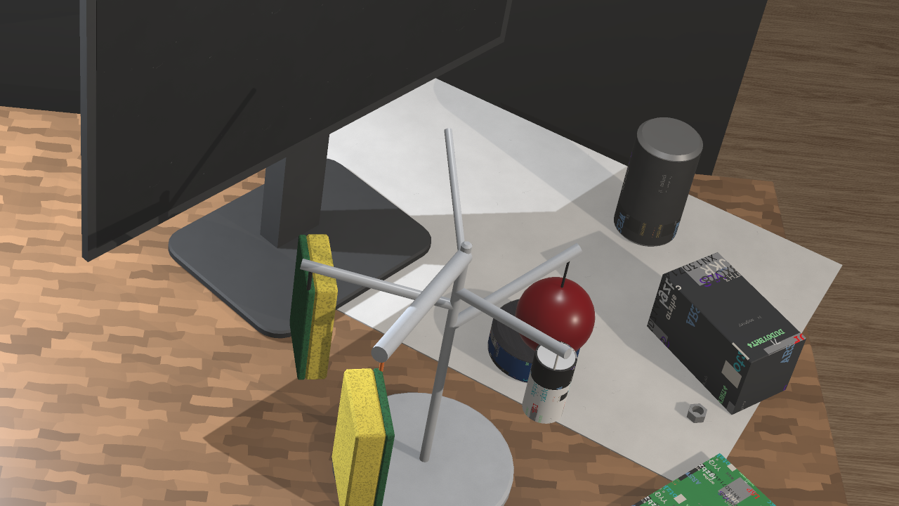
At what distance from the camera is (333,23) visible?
1504 millimetres

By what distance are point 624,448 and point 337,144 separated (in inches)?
18.56

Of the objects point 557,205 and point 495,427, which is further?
point 557,205

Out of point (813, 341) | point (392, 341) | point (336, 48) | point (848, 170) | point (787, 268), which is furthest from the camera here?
point (848, 170)

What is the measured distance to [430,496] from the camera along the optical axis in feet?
4.806

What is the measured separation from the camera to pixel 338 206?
5.643 feet

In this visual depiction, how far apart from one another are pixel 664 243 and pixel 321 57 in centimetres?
43.6

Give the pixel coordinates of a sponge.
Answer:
(312, 310)

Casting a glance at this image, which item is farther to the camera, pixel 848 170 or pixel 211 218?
pixel 848 170

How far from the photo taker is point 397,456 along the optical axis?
4.895 ft

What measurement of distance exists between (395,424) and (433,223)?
0.937 ft

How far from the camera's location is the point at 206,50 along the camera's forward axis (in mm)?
1393

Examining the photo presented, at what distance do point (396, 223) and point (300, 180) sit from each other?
0.426ft

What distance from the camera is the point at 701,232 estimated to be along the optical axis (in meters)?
1.783

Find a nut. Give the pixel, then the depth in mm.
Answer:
(698, 410), 1594 mm

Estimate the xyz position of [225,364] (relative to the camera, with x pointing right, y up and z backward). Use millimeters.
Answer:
(-203, -101, -1561)

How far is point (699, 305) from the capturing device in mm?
1597

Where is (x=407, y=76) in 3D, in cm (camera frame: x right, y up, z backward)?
(-4.0, 16.8, -164.2)

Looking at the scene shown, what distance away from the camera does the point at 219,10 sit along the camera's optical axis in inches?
54.18
